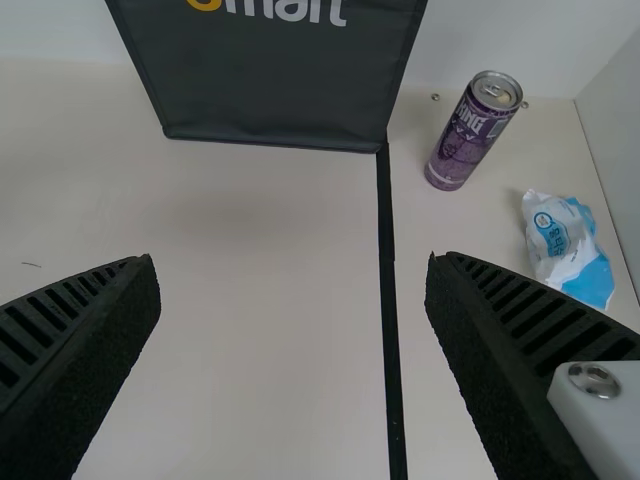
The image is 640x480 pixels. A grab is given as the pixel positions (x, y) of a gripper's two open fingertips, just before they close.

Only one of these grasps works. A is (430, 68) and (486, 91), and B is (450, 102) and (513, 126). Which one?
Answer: B

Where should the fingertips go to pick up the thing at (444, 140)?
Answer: [[451, 94], [516, 128]]

